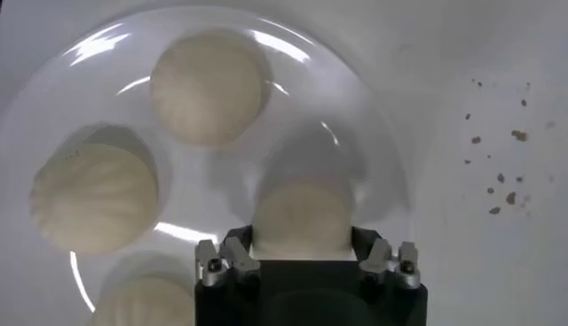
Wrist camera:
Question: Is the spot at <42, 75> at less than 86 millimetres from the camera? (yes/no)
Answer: No

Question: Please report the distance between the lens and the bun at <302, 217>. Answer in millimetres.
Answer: 228 millimetres

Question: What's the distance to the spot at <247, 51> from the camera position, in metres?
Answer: 0.227 metres

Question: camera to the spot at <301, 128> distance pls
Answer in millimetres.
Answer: 237 millimetres

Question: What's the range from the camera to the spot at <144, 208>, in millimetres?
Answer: 203 millimetres

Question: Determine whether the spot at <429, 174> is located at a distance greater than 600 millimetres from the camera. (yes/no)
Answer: No

